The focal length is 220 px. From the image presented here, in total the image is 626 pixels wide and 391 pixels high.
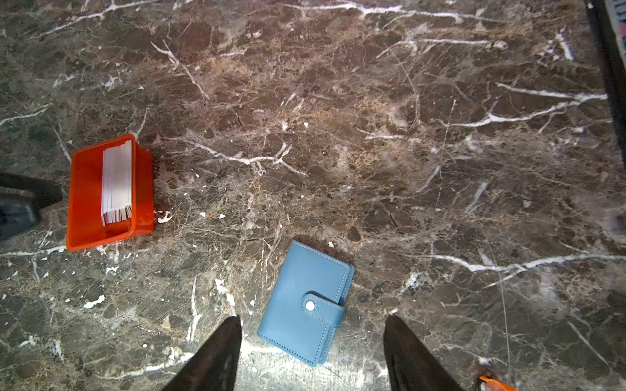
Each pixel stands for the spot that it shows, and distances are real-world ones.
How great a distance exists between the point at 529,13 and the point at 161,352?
629 mm

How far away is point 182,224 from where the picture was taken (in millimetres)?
300

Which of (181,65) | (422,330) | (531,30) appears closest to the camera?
(422,330)

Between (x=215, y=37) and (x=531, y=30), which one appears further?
(x=215, y=37)

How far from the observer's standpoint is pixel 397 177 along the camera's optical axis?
10.77 inches

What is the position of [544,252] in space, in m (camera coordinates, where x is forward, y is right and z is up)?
(0.234, 0.251, -0.049)

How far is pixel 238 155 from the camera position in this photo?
0.311m

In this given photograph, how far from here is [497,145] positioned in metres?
0.265

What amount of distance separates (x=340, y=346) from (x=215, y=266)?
0.578 ft

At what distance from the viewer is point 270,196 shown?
29.1 cm

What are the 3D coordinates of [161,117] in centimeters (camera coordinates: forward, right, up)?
(34.5, -23.5, 12.6)

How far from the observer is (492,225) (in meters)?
0.247

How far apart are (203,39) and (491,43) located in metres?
0.431

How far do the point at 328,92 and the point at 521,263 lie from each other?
29.9cm

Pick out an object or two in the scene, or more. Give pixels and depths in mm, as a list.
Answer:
- credit cards (116,182): 281 mm

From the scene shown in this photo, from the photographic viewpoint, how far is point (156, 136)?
0.338 metres

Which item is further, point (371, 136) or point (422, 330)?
point (371, 136)

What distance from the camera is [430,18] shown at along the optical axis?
1.032 feet
